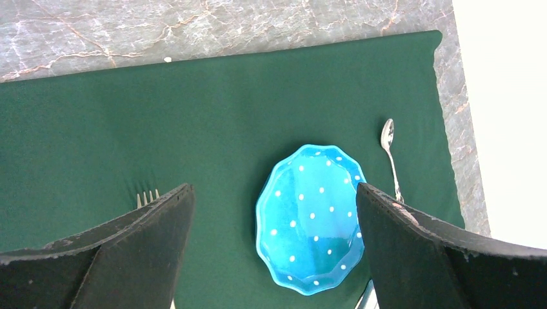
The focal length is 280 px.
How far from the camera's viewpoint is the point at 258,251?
0.32 metres

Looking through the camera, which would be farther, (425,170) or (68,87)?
(425,170)

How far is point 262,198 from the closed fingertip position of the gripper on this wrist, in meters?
0.18

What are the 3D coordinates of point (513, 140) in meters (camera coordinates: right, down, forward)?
(0.528, -0.033, 0.618)

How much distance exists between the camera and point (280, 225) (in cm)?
35.6

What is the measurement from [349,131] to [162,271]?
368mm

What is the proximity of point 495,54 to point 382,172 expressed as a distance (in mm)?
407

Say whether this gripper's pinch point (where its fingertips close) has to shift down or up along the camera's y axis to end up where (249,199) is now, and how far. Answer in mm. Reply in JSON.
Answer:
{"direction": "down", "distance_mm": 36}

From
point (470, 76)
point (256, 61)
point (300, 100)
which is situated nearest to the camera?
point (256, 61)

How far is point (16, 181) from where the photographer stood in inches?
9.06

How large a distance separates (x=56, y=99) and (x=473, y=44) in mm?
771

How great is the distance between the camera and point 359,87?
0.44 meters

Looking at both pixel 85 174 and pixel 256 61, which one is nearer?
pixel 85 174

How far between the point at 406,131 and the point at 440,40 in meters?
0.22

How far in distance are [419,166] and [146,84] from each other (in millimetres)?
482

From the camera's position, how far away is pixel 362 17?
18.15 inches

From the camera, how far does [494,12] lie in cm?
58.2

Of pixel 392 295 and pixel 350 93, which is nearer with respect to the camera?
pixel 392 295

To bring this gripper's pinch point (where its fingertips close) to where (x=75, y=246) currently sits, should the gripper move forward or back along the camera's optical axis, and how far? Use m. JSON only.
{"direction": "back", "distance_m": 0.077}

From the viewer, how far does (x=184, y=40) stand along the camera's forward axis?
12.24 inches

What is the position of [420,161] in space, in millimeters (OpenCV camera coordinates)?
(273, 11, 530)

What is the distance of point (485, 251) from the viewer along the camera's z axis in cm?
6.1

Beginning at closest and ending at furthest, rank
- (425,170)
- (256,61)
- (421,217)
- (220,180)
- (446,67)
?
(421,217) → (220,180) → (256,61) → (425,170) → (446,67)

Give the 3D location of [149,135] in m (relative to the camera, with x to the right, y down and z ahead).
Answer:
(-0.130, -0.020, 0.283)

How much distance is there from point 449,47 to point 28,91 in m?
0.71

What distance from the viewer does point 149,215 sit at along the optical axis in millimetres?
100

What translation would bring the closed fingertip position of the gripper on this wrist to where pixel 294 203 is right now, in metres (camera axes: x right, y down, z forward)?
(0.023, 0.044, 0.219)
